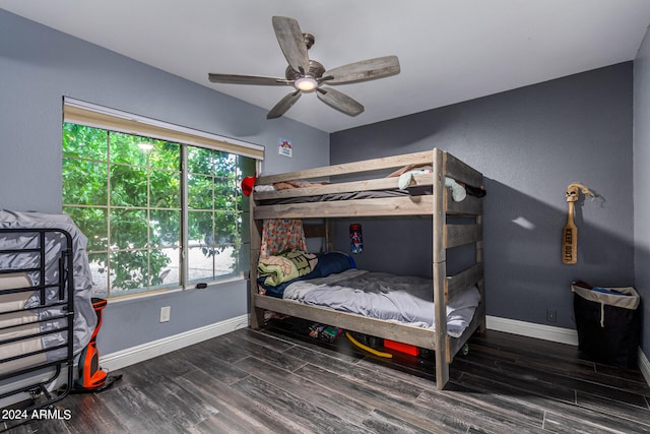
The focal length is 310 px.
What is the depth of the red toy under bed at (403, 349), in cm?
249.4
